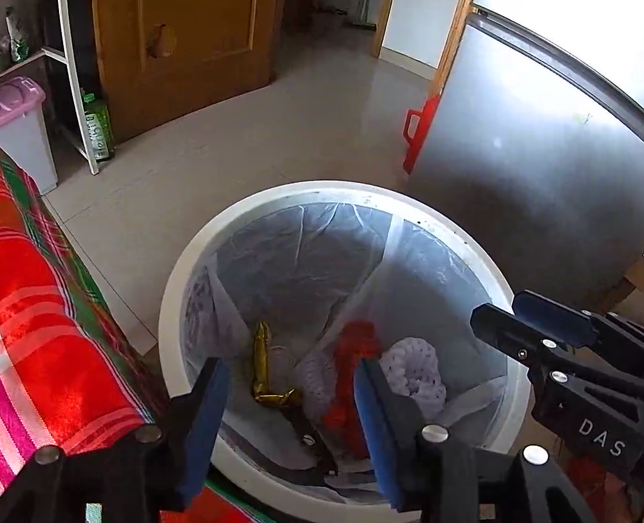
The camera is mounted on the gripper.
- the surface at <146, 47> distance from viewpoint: 34 inches
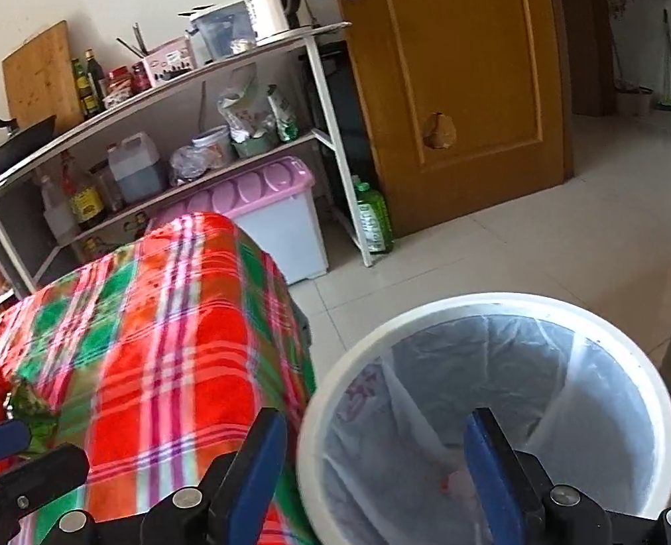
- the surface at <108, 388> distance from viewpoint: 10 inches
